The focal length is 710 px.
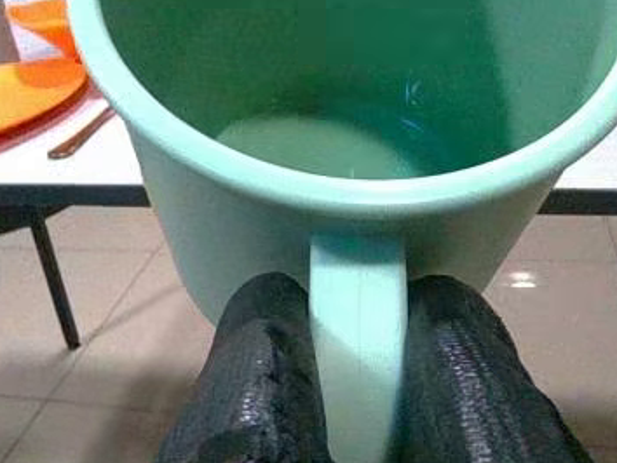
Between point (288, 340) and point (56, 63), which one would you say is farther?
point (56, 63)

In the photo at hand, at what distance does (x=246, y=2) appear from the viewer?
0.144 meters

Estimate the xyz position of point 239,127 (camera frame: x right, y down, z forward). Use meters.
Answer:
(-0.016, -0.024, 0.167)

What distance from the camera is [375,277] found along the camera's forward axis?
0.269ft

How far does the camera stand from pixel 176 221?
0.346 feet

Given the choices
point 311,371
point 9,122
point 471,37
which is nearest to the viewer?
point 311,371

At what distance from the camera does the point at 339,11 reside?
0.500ft

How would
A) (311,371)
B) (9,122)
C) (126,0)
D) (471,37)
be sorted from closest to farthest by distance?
(311,371)
(126,0)
(471,37)
(9,122)

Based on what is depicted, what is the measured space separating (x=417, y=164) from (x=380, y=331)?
92 millimetres

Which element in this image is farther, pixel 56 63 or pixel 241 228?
pixel 56 63

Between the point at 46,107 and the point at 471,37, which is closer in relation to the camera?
the point at 471,37

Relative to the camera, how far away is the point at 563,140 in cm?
8.2

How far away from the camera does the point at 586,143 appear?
83 mm

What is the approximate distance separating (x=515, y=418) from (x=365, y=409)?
0.061 feet

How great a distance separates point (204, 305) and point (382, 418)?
0.227 feet

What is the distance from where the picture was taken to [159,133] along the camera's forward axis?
0.083 meters

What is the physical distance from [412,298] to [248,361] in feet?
0.079

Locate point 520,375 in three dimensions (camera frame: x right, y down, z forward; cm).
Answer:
(2.1, 1.4, 7.1)

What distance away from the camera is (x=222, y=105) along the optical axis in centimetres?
16.0

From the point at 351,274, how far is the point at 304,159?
0.284 feet

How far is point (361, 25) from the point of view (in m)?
0.155

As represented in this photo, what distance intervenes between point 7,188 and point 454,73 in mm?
365

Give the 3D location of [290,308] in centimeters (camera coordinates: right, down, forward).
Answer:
(-0.2, 0.9, 8.0)
